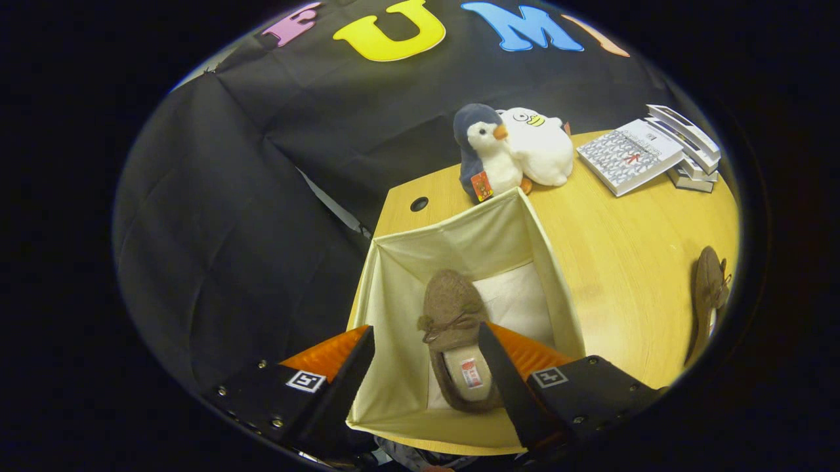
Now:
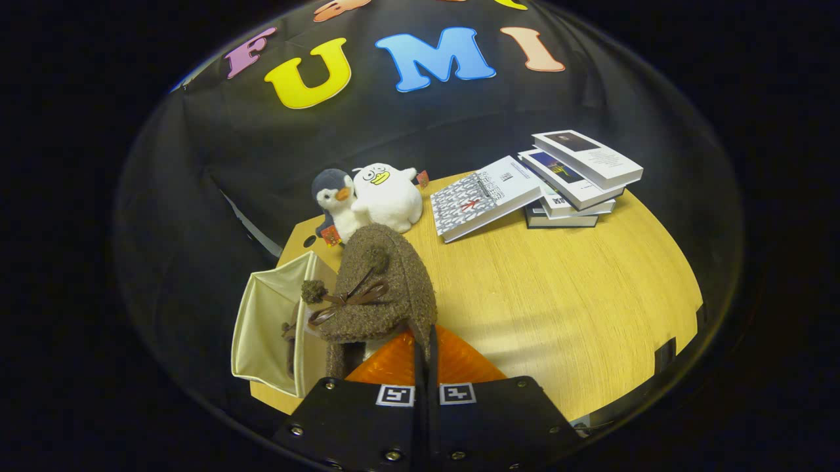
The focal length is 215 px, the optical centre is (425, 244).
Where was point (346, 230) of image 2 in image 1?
[500, 178]
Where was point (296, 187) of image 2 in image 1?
[391, 146]
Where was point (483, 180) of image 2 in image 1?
[631, 137]
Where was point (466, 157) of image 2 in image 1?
[584, 121]
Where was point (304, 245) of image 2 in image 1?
[412, 209]
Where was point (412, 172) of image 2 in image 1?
[558, 121]
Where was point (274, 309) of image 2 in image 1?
[407, 294]
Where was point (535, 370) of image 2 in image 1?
out of view
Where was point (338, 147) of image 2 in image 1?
[443, 100]
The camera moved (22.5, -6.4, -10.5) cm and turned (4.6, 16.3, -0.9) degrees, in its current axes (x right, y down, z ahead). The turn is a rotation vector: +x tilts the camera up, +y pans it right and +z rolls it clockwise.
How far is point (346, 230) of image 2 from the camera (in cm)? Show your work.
Match in image 1: (500, 178)
Lens distortion: too large to triangulate
Estimated depth ≈ 49.6 cm
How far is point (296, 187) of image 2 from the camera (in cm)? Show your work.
Match in image 1: (391, 146)
Lens distortion: too large to triangulate
Estimated depth ≈ 74.1 cm
